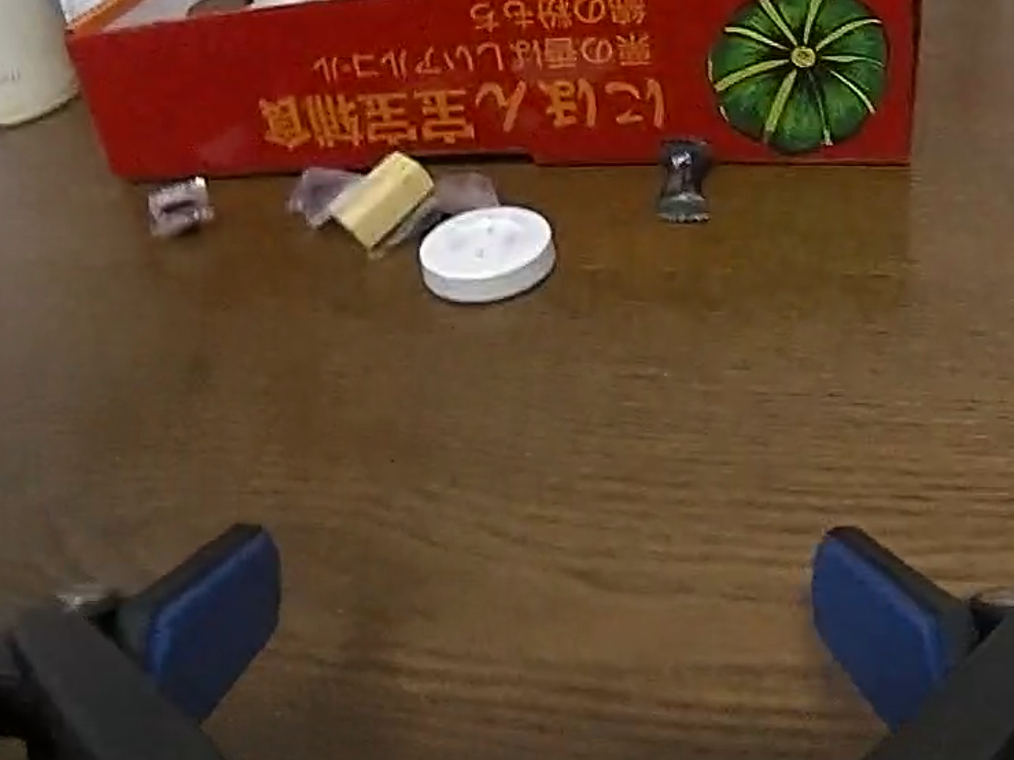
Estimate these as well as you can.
**Question:** Does the white round lid near (482, 255) fit in 0.02 m of space side to side?
**Answer:** no

**Question:** Report the depth value at the red cardboard box near (788, 63). Measure in metres. A rough figure will do.
**Answer:** approximately 0.32 m

